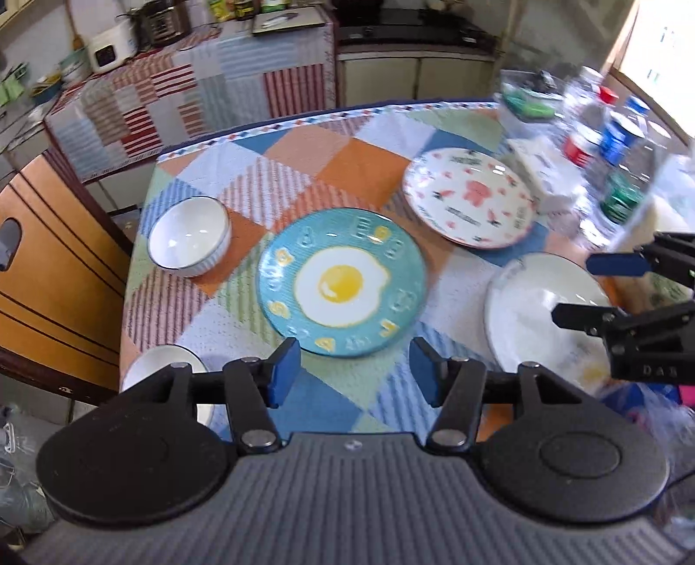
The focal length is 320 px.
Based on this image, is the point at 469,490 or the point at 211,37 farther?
the point at 211,37

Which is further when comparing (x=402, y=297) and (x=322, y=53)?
(x=322, y=53)

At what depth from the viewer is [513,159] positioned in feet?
1.57

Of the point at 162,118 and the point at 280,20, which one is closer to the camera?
the point at 280,20

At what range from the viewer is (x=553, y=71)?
38.99 inches

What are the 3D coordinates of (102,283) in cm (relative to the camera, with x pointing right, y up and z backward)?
(-51.1, -3.3, -52.2)

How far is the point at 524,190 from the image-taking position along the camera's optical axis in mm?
438

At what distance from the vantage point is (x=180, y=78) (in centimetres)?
98.2

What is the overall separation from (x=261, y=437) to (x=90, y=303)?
2.120 ft

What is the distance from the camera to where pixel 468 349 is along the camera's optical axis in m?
0.35

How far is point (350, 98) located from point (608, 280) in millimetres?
1240

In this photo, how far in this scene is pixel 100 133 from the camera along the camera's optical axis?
1025 millimetres

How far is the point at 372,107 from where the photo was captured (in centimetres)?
60.8

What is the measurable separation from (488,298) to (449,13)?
1453mm

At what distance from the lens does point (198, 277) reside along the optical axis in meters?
0.41

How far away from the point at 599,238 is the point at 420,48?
114.8 centimetres

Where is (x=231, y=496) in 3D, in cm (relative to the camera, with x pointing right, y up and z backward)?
(-2.1, -3.9, -4.2)

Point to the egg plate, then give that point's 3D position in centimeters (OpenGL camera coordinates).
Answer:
(342, 282), at (-1.0, -1.8, -39.3)
